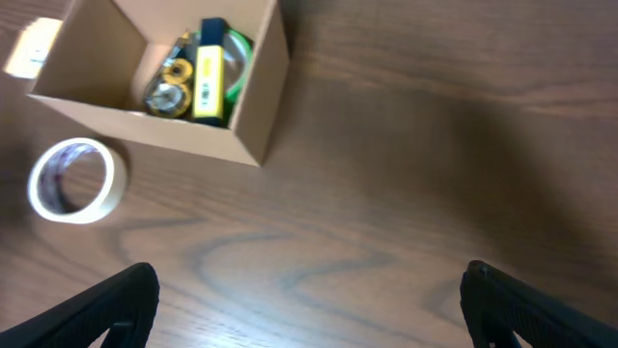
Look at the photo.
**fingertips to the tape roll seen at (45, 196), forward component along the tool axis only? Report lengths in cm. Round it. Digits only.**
22

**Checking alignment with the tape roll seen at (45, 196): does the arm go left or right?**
left

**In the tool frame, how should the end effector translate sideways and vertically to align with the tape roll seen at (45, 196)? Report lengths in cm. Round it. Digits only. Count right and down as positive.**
(-28, 9)

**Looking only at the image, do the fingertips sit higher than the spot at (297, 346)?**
yes

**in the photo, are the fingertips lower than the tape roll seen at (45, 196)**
yes

